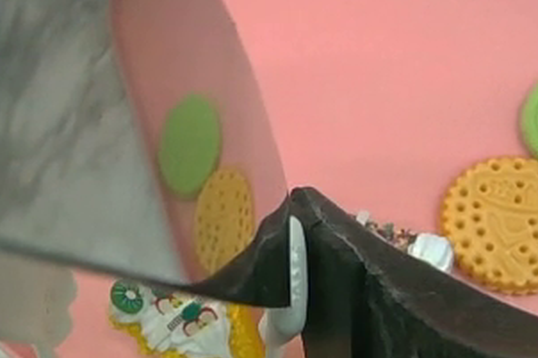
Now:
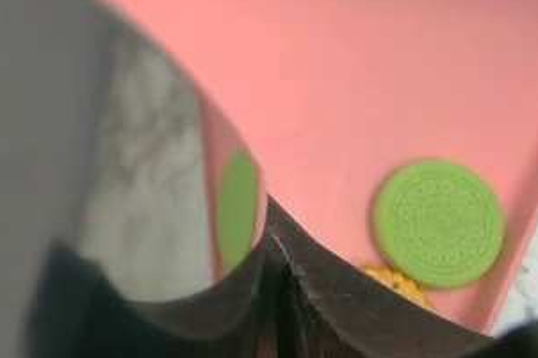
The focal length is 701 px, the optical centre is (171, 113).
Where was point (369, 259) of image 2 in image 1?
[517, 155]
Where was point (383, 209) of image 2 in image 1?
[529, 112]
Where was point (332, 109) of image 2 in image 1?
[476, 32]
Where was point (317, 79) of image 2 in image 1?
[462, 8]
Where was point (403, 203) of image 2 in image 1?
out of view
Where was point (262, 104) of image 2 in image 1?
[410, 33]
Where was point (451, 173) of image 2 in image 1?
out of view
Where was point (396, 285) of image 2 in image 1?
out of view
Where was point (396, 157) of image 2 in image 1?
out of view
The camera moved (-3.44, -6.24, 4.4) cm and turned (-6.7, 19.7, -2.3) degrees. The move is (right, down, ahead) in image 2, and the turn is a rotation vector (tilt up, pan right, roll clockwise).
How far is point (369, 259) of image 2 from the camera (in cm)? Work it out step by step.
Match in image 1: (517, 155)
Lens distortion: small
Corrected for the turn = (517, 155) rotated by (6.7, -19.7, 2.3) degrees = (251, 80)
Disparity in y = 80 - 259 = -179 px
Pixels from centre = 80 - 113 = -33 px
Depth = (focal length × move down - pixels from centre × move ahead) / disparity = (701 × (-6.24) - (-33) × 4.4) / (-179) = (-4374.24 - (-145.2)) / (-179) = -4229.04 / (-179) = 23.6 cm
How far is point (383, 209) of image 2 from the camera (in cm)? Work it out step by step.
Match in image 1: (529, 112)
Lens distortion: small
Corrected for the turn = (529, 112) rotated by (6.7, -19.7, 2.3) degrees = (264, 42)
Disparity in y = 42 - 209 = -167 px
Pixels from centre = 42 - 113 = -71 px
Depth = (focal length × move down - pixels from centre × move ahead) / disparity = (701 × (-6.24) - (-71) × 4.4) / (-167) = (-4374.24 - (-312.4)) / (-167) = -4061.84 / (-167) = 24.3 cm
